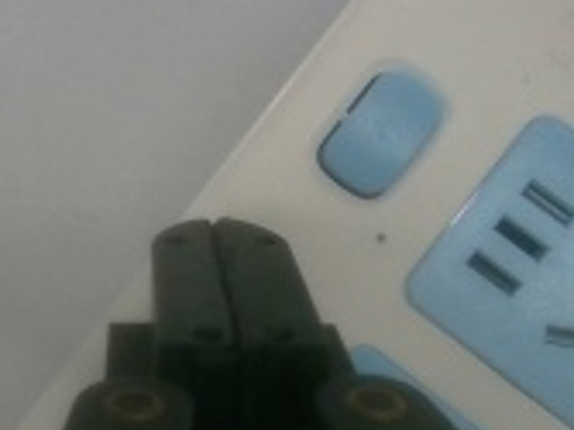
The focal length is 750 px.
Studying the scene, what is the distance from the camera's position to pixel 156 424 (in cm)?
6.6

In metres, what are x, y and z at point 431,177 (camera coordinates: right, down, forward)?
(0.021, -0.006, 0.116)

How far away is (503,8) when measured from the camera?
0.392ft

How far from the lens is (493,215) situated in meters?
0.116

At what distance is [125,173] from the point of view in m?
0.143

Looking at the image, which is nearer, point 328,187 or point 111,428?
point 111,428

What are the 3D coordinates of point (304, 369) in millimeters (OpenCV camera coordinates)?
(1, 15, 76)

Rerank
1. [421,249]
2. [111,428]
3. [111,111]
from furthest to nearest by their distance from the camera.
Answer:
1. [111,111]
2. [421,249]
3. [111,428]

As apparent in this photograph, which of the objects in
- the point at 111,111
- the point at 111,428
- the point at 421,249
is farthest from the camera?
the point at 111,111

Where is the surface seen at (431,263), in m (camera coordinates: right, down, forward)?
(0.020, 0.007, 0.115)

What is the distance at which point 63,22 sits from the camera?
5.65 inches

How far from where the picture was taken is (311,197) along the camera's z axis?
0.378 ft

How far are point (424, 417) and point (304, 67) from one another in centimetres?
6.3

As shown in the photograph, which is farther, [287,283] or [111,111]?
[111,111]

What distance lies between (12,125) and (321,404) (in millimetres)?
97

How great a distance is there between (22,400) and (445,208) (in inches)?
3.36

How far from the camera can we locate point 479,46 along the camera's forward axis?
4.67 inches

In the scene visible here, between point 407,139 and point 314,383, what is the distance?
1.98 inches

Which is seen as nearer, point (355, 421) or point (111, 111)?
point (355, 421)

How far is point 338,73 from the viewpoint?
117 mm

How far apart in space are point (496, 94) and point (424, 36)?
0.014 metres

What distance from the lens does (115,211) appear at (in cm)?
14.2
